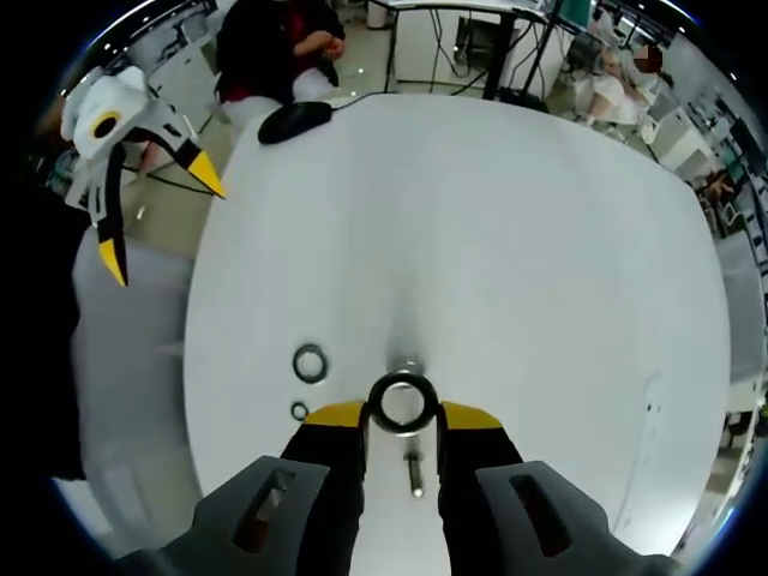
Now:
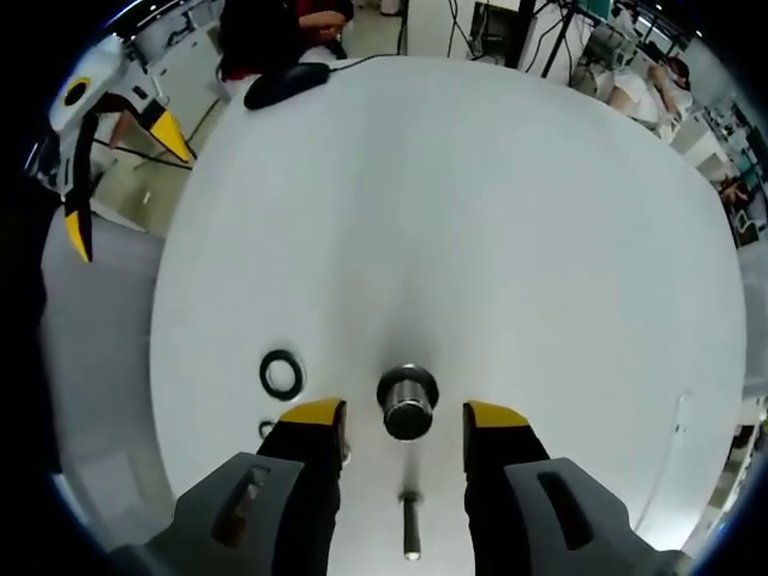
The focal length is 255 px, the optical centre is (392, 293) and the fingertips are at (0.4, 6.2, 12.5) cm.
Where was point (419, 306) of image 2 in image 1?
[412, 310]
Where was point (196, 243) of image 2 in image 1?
[225, 262]
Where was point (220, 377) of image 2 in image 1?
[253, 372]
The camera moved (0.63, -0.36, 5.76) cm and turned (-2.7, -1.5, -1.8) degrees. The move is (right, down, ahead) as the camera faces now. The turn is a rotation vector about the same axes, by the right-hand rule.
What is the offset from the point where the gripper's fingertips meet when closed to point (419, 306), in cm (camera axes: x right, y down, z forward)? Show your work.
Same point in image 1: (412, 310)
Lens distortion: small
With the camera's turn undone = (412, 310) rotated by (2.7, 1.5, 1.8) degrees = (418, 299)
Parallax in y = 299 - 306 = -7 px, too small to triangulate
Depth ≈ 16.2 cm
Right of the camera = (x - centre x) * depth / focal length = (419 - 392) * 16.2 / 255 = 1.7 cm
Down from the camera = (y - centre y) * depth / focal length = (306 - 293) * 16.2 / 255 = 0.8 cm
From the fingertips = (right, down, depth) - fingertips = (1.7, 0.8, 16.2) - (0.4, 6.2, 12.5) = (1.3, -5.4, 3.7) cm
Between the fingers? no
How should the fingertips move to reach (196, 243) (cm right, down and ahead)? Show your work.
Same point in image 1: (225, 262)
Lens distortion: too large to triangulate
Depth ≈ 18.3 cm
Right of the camera ≈ -18.3 cm
Down from the camera ≈ -4.7 cm
From the fingertips = (right, down, depth) - fingertips = (-18.3, -4.7, 18.3) - (0.4, 6.2, 12.5) = (-18.7, -10.9, 5.8) cm
Between the fingers? no
